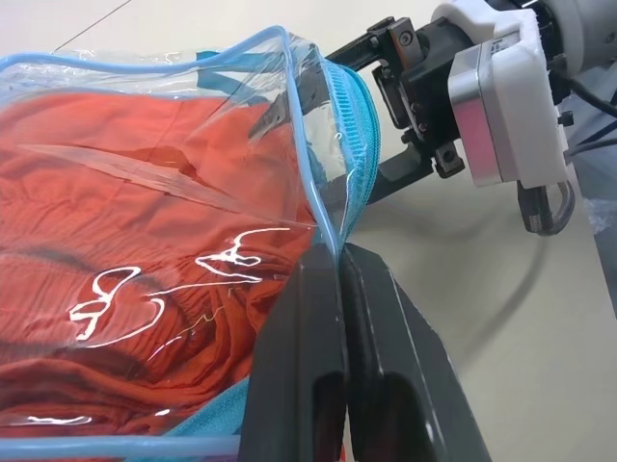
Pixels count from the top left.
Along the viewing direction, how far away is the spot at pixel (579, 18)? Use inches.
6.3 in
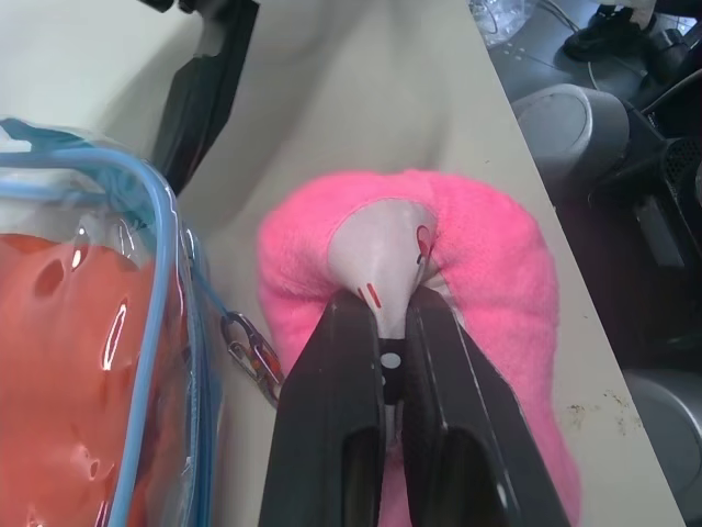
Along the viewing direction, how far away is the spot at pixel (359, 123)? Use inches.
8.2 in
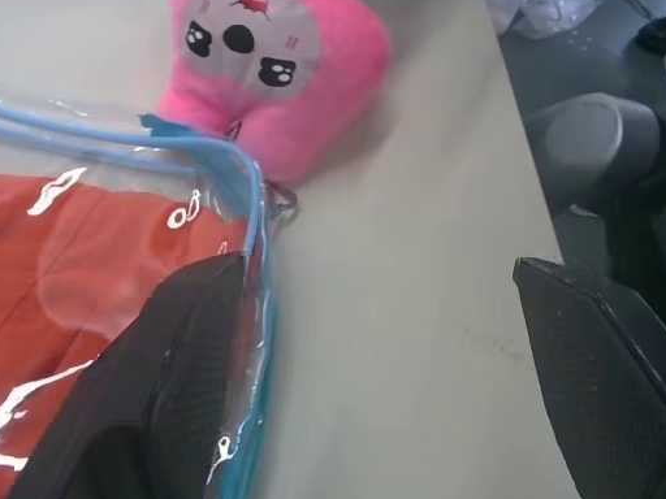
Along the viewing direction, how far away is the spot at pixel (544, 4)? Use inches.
42.9 in
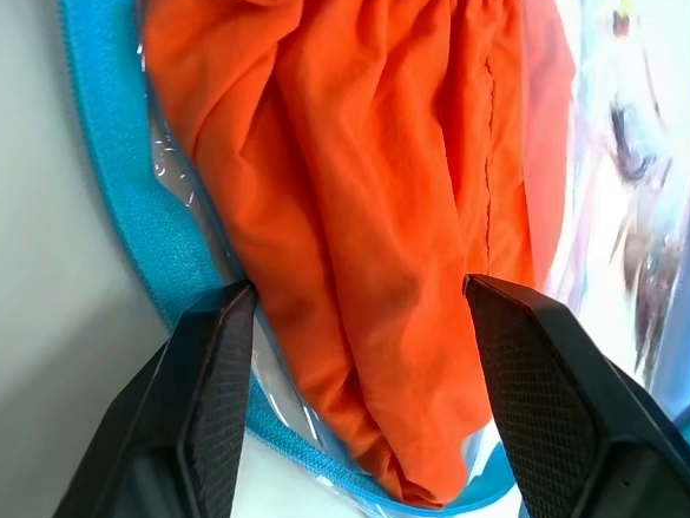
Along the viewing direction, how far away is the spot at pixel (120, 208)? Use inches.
3.2 in
